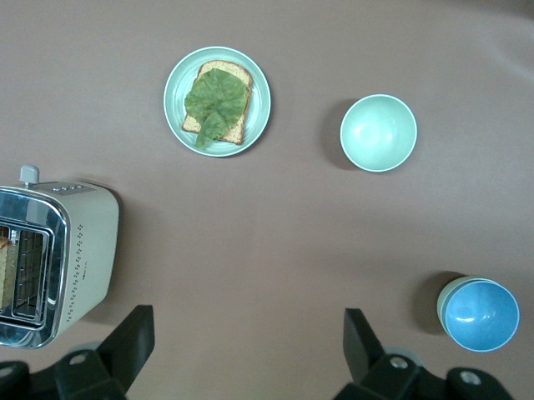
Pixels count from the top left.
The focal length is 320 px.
1. Between the green plate located at column 180, row 79 and the mint-green bowl located at column 379, row 125, which is tinier in actual size?
Options: the mint-green bowl | the green plate
the mint-green bowl
2. Which way must the mint-green bowl located at column 379, row 125 move to be centred horizontally in the photo, right or left?
Options: right | left
left
3. To get the mint-green bowl located at column 379, row 125 over to the green plate located at column 180, row 79, would it have to go right or left in the image?
Options: right | left
left
